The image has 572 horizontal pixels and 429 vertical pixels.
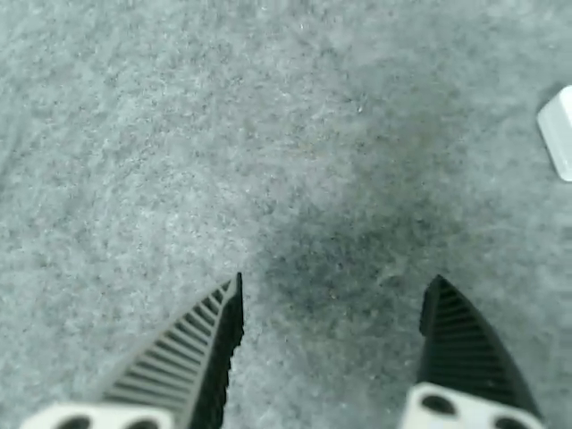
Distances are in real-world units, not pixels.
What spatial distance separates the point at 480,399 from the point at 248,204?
0.087m

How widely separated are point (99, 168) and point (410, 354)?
12.3cm

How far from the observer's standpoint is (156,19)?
148 millimetres

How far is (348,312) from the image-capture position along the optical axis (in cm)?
13.1

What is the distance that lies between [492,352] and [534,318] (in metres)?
0.053

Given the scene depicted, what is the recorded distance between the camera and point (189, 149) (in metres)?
0.142

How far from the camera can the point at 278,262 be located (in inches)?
5.33

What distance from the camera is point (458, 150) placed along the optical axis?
0.437ft

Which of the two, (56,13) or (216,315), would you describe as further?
(56,13)

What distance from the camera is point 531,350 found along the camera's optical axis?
12.7cm

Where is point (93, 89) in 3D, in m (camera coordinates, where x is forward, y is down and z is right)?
(0.149, -0.045, -0.067)

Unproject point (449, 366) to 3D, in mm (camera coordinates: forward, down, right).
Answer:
(84, 32, 36)

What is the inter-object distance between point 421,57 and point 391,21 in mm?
16

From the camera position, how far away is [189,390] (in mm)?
80

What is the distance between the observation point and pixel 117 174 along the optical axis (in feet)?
0.475

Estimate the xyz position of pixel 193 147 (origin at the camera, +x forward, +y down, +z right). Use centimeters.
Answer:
(14.2, -2.3, -2.9)

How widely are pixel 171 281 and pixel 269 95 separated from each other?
0.073 m

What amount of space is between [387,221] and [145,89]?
0.097 m

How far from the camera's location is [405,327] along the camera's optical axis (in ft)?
0.423
